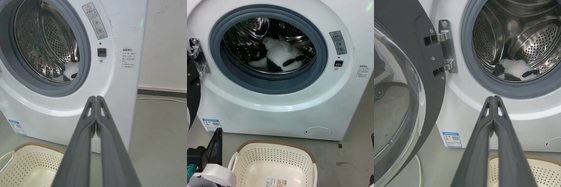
**Question:** Which is farther away in this picture, the plush at pixel (516,71) or the surface at (395,111)?
**Answer:** Looks like the plush at pixel (516,71).

**Question:** Next: the surface at (426,20) or the surface at (442,147), which is closer to the camera?
**Answer:** The surface at (426,20) is nearer the lens.

**Question:** I want to know how far the surface at (542,44) is from the camera.
**Answer:** Looks like 24.5 inches.

**Question:** hey which is further back, the surface at (559,44) or the surface at (542,126)
**Answer:** The more distant is the surface at (559,44).

**Question:** What distance separates the surface at (412,73) from the camera?
**Answer:** I'd say 9.2 inches.

